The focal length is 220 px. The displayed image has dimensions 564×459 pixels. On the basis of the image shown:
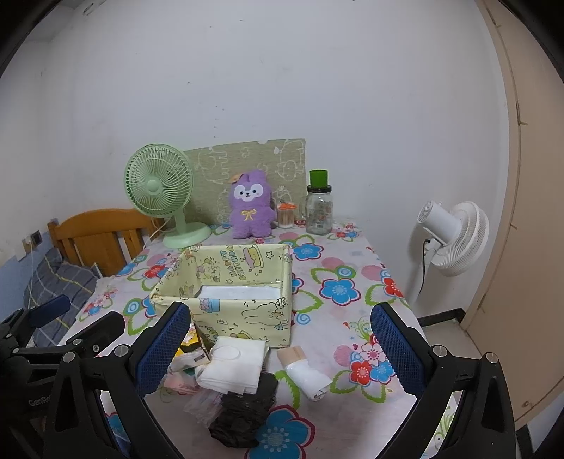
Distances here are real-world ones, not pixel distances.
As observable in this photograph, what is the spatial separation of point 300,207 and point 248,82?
47.2 cm

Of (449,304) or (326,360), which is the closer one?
(326,360)

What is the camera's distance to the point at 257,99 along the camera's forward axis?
23.17 inches

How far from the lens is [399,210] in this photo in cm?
73.7

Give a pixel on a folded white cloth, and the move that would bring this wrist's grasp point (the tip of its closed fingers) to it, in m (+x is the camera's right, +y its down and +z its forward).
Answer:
(234,364), offset (-0.052, 0.102, 0.086)

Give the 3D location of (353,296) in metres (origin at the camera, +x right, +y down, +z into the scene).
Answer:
(0.136, 0.101, 0.381)

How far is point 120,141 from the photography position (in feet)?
2.042

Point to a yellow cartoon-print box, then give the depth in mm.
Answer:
[247,318], 256 mm

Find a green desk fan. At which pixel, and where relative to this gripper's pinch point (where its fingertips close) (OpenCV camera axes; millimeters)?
(160, 198), offset (-321, -154, 383)

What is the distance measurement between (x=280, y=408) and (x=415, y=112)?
907 millimetres

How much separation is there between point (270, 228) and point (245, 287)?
0.276 m

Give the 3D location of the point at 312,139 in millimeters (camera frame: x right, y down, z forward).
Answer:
(106, -331, 647)

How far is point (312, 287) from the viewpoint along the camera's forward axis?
0.418 meters

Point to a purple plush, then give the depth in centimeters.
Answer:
[251, 205], 62.7 centimeters

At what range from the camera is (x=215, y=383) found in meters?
0.192

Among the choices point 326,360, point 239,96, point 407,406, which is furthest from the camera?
point 239,96

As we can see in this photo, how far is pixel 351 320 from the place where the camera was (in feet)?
1.072

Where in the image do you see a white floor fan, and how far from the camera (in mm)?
[455,237], 557 mm

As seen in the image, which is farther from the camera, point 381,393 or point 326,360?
point 326,360

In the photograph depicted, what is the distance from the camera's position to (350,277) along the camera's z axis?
1.422 ft

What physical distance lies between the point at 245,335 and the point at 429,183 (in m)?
0.830

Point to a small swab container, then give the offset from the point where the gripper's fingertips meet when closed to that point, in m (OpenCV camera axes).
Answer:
[286, 215], offset (0.017, -0.118, 0.546)

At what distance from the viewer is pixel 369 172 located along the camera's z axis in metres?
0.685
